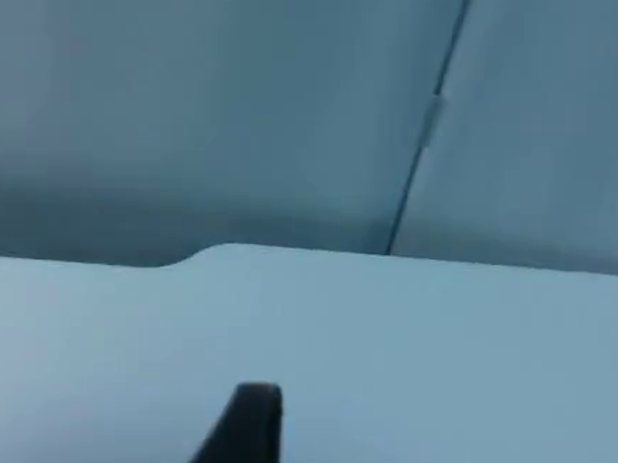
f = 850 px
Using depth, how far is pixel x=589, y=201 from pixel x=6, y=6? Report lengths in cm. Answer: Roughly 43.2 cm in a straight line.
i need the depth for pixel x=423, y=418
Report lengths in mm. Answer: The depth is 542 mm.
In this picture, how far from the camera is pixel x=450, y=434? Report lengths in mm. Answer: Roughly 536 mm from the viewpoint.
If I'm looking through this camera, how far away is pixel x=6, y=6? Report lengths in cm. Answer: Pixel x=6, y=6 sits about 53.4 cm away.
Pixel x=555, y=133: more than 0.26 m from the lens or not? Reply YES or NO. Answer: YES
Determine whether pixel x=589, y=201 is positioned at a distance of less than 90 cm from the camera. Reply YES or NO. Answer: YES
